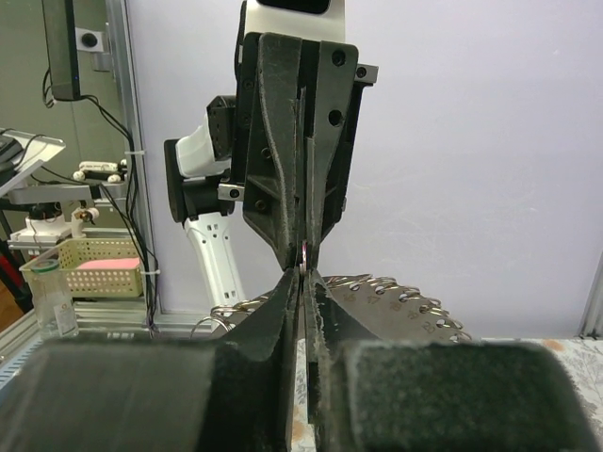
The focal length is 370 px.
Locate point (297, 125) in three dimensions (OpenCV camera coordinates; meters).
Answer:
(-0.004, -0.051, 0.180)

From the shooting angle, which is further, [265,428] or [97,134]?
[97,134]

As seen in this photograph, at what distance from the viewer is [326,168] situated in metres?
0.173

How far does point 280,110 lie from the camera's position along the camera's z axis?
18.0 cm

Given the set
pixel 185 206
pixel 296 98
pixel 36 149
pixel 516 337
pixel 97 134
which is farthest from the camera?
pixel 97 134

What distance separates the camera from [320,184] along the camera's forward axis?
0.549 feet

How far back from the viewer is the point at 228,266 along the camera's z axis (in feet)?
1.763

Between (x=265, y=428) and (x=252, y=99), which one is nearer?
(x=265, y=428)

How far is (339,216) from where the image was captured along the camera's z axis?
22.8cm

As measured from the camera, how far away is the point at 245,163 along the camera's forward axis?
22.8 centimetres

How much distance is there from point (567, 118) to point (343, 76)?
2.403ft

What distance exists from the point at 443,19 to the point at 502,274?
1.782ft

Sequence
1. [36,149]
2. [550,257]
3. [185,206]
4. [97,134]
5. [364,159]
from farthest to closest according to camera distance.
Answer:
[97,134], [550,257], [364,159], [36,149], [185,206]

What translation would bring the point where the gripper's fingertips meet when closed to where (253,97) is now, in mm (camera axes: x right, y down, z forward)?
(-27, -90, 49)

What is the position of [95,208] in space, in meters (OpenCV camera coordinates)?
(-0.738, -0.077, 1.292)

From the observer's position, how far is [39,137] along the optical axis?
0.602 m

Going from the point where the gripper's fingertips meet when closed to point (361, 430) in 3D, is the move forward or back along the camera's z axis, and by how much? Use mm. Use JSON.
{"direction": "back", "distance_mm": 118}

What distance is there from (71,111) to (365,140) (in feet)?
7.545

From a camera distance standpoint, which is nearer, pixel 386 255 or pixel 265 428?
pixel 265 428

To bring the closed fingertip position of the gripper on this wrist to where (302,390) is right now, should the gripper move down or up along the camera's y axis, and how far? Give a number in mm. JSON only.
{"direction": "down", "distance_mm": 258}

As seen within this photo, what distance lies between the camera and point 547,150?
2.402ft

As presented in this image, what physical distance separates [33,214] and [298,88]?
1362mm

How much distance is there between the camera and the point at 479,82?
0.694 metres

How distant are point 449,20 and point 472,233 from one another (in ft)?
1.377

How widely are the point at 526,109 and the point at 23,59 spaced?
108.54 inches

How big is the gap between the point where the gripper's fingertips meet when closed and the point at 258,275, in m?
0.696

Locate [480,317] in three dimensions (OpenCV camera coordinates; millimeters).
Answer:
(412, 205, 858)
